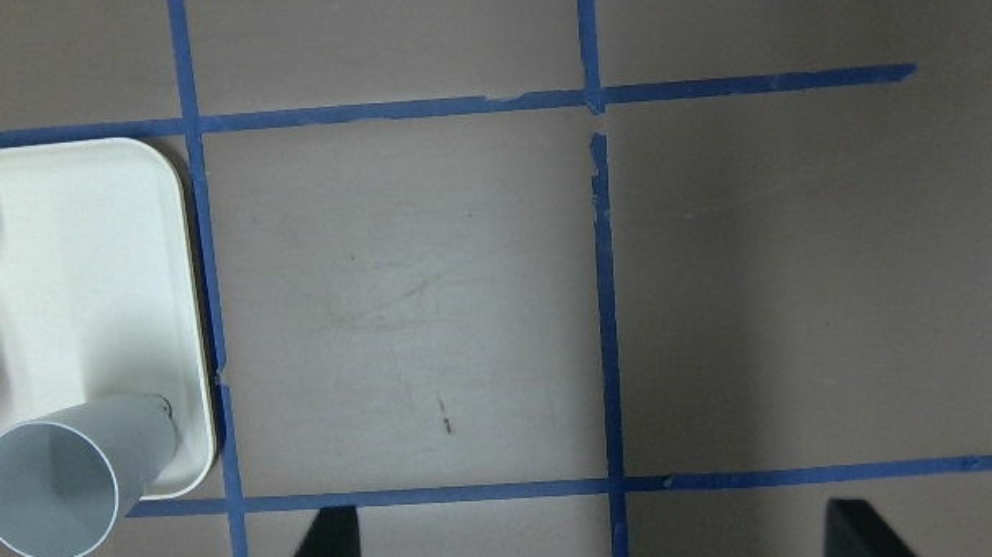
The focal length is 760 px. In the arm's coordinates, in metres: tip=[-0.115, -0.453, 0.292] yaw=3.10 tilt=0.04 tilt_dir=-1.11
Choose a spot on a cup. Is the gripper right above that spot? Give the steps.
Cup: pixel (77, 464)
Spot straight below the gripper: (564, 304)
Error right in the picture ≈ -0.289 m
Error up in the picture ≈ -0.087 m
Picture right, in the arm's axes = (cos(yaw), sin(yaw)) = (cos(3.10), sin(3.10)) = (-0.999, 0.042)
Picture up, in the arm's axes = (-sin(yaw), cos(yaw)) = (-0.042, -0.999)
Move = error right × picture right + error up × picture up = -0.289 × (-0.999, 0.042) + (-0.087) × (-0.042, -0.999) = (0.292, 0.075) m
Target = tip + move = (-0.115, -0.453) + (0.292, 0.075) = (0.177, -0.378) m
Length of the move = √(0.292² + 0.075²) = 0.301 m
Lined up (within 0.02 m)? 0.301 ≥ 0.02, so no
